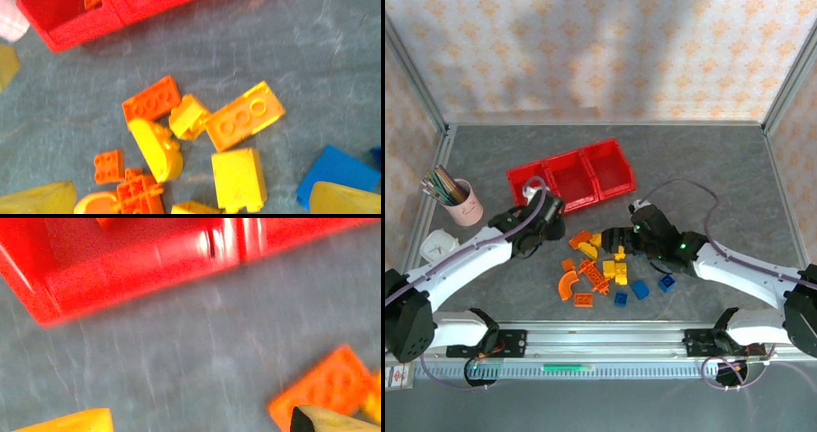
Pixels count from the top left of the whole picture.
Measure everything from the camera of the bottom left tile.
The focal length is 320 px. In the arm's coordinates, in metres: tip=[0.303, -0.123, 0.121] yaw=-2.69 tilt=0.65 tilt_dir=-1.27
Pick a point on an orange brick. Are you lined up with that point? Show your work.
Orange brick: at (328, 386)
Spot straight below the gripper: (180, 393)
Gap right in the picture ≈ 0.091 m
Gap up in the picture ≈ 0.002 m
Picture right, in the arm's axes = (cos(yaw), sin(yaw)) = (cos(-2.69), sin(-2.69)) = (-0.900, -0.436)
Picture up, in the arm's axes = (-sin(yaw), cos(yaw)) = (0.436, -0.900)
Move = gap right * picture right + gap up * picture up = 0.091 * (-0.900, -0.436) + 0.002 * (0.436, -0.900) = (-0.081, -0.041) m
Goal = tip + move = (0.303, -0.123) + (-0.081, -0.041) = (0.222, -0.164) m
Distance to move = sqrt((-0.081)^2 + (-0.041)^2) = 0.091 m
Lined up (within 0.02 m)? 0.091 >= 0.02, so no
